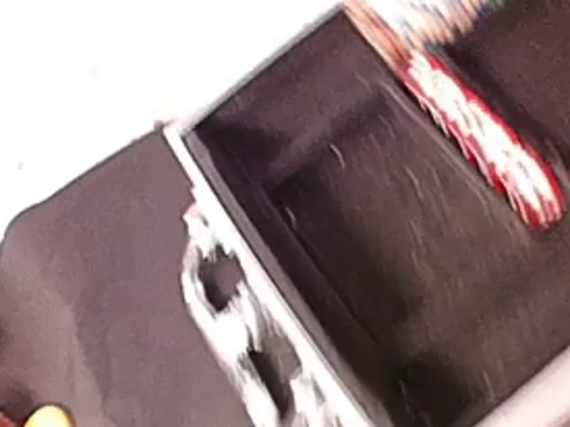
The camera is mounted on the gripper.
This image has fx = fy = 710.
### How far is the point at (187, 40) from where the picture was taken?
0.405 metres

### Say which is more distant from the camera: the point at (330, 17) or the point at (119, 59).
the point at (119, 59)

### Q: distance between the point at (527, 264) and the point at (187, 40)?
0.248 metres

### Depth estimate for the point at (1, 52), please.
0.512 metres

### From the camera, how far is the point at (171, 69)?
0.401 metres

